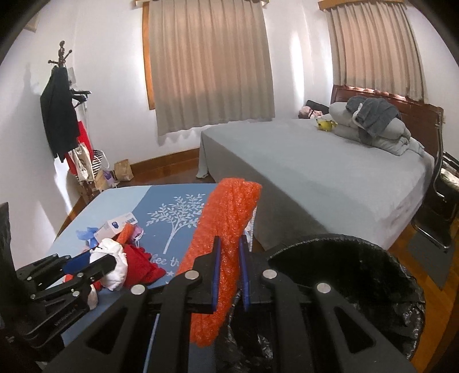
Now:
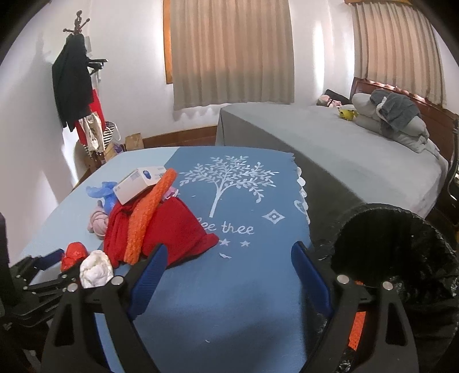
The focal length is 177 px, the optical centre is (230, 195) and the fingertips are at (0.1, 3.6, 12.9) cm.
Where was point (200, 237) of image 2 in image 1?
[149, 271]
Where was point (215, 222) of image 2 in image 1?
[167, 258]
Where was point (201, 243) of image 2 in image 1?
[149, 275]
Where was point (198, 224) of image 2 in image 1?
[145, 263]
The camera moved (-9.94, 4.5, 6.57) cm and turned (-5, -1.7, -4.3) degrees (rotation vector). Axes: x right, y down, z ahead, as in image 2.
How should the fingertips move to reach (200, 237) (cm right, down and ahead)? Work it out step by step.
In image 1: (149, 271)
Lens distortion: too large to triangulate
Estimated depth: about 18.8 cm
Right of the camera = (x - centre x) * depth / focal length = (200 - 230) * 18.8 / 177 = -3.2 cm
Down from the camera = (y - centre y) * depth / focal length = (237 - 195) * 18.8 / 177 = 4.5 cm
From the fingertips = (right, down, depth) - fingertips = (-3.2, 4.5, 18.8) - (0.1, 3.6, 12.9) = (-3.3, 0.9, 5.9) cm
Would the fingertips close on that exact spot? no
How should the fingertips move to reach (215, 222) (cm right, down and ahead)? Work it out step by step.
In image 1: (167, 258)
Lens distortion: too large to triangulate
Estimated depth: about 25.8 cm
Right of the camera = (x - centre x) * depth / focal length = (215 - 230) * 25.8 / 177 = -2.2 cm
Down from the camera = (y - centre y) * depth / focal length = (222 - 195) * 25.8 / 177 = 3.9 cm
From the fingertips = (right, down, depth) - fingertips = (-2.2, 3.9, 25.8) - (0.1, 3.6, 12.9) = (-2.3, 0.3, 12.9) cm
Would the fingertips close on that exact spot? no
